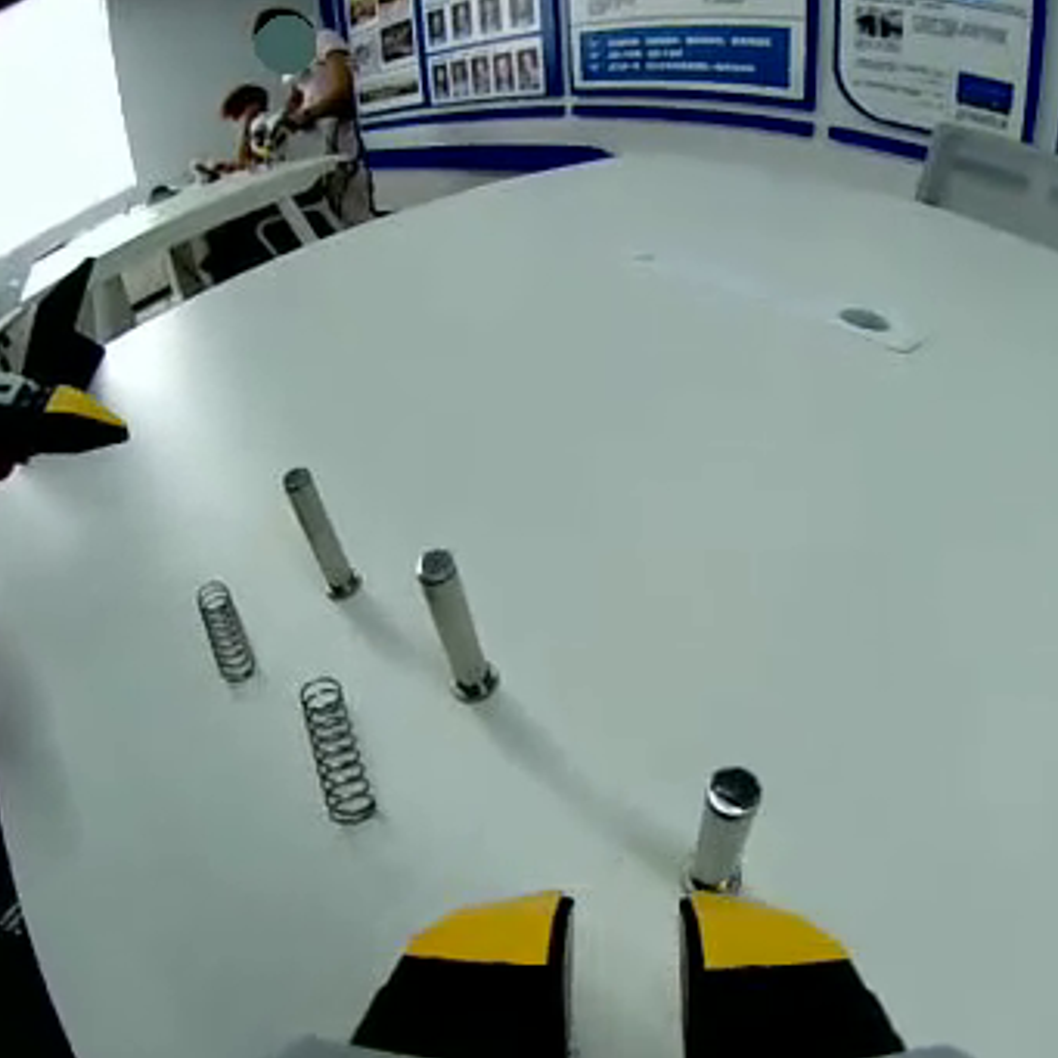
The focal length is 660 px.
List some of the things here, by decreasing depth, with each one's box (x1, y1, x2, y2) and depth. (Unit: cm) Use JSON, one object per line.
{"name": "white rectangular table", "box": [22, 155, 338, 344], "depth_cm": 127.9}
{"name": "metal coil spring", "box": [195, 580, 258, 683], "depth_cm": 22.7}
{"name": "silver metal pin", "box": [282, 468, 363, 599], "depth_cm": 21.2}
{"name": "silver metal pin", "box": [416, 549, 500, 701], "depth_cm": 21.2}
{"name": "metal coil spring", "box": [298, 676, 379, 825], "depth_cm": 19.2}
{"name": "silver metal pin", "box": [686, 766, 763, 894], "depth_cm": 12.8}

